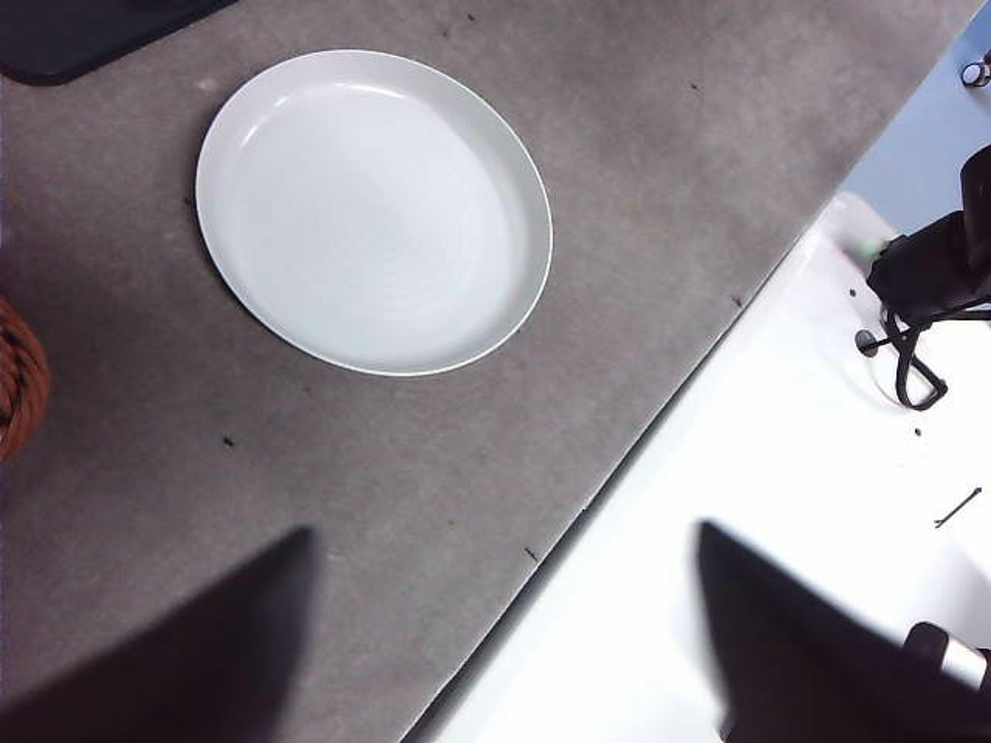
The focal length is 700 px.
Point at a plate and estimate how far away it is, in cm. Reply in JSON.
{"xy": [373, 208], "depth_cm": 38.2}
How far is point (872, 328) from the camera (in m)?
0.498
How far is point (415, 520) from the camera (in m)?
0.347
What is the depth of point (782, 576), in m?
0.098
